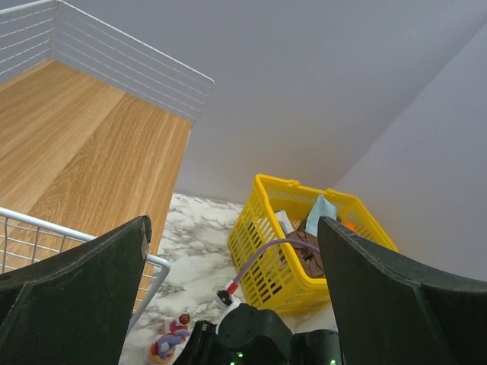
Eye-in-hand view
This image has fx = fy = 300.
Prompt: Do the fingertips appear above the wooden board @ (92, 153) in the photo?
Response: No.

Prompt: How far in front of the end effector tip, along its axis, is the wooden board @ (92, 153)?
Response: The wooden board @ (92, 153): 122 mm.

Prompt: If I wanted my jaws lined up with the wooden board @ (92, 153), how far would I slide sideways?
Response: Around 139 mm left.

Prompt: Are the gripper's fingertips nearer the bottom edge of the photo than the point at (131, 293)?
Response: No.

